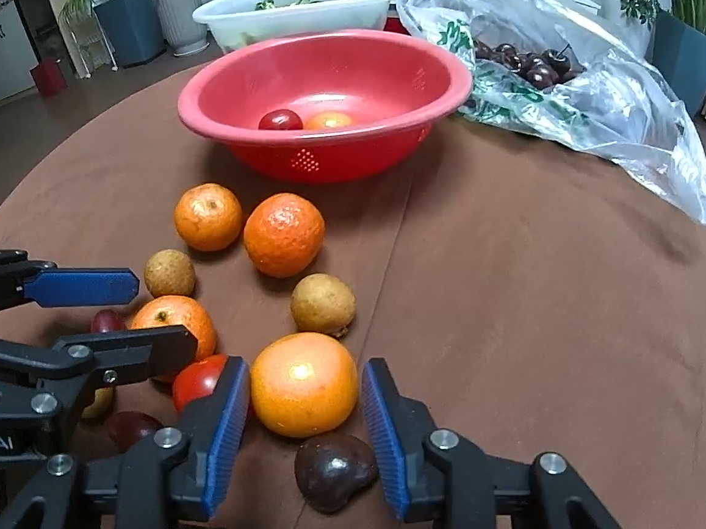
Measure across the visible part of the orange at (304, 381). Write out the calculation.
Actual span ≈ 3.7 cm
Endpoints: (304, 332), (304, 437)
Apparent span = 437 - 332 = 105 px
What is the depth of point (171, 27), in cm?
182.5
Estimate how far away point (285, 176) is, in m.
0.219
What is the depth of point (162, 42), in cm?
202.1
